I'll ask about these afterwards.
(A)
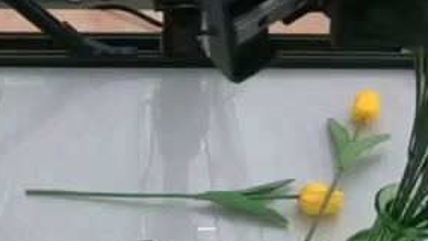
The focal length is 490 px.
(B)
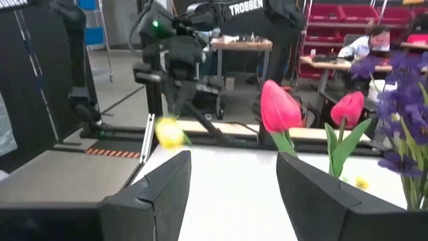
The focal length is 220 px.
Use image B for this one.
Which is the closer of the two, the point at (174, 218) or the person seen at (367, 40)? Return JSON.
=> {"result": "point at (174, 218)"}
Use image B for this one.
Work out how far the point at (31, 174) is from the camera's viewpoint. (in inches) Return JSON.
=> {"result_in": 72.7}
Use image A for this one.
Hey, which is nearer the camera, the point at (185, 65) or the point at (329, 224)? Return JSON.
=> {"result": "point at (329, 224)"}
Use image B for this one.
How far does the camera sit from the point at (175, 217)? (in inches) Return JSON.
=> {"result_in": 3.1}
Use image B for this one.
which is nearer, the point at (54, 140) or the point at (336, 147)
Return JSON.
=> {"result": "point at (336, 147)"}
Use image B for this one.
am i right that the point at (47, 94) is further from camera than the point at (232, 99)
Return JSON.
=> {"result": false}
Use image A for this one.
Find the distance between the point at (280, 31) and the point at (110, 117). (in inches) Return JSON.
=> {"result_in": 12.9}
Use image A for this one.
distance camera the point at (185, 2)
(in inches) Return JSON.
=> {"result_in": 25.7}
